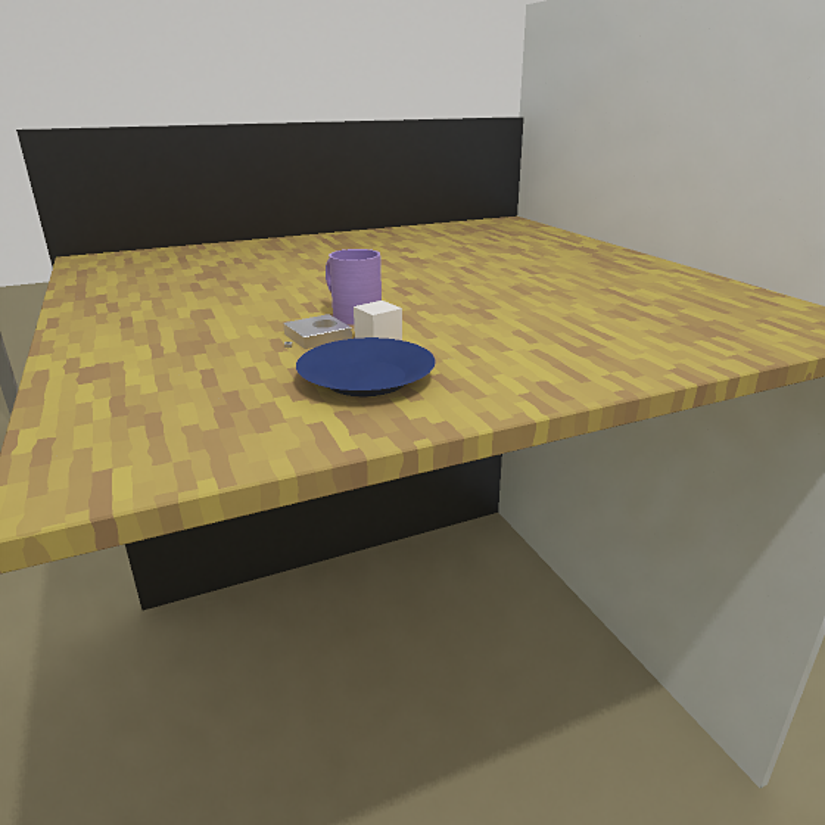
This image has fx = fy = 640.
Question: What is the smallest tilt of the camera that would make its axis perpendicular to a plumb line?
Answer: 27°

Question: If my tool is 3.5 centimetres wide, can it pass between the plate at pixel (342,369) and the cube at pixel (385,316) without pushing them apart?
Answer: No

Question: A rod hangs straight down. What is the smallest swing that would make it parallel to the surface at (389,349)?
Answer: 60°

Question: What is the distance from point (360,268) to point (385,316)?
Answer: 9.9 centimetres

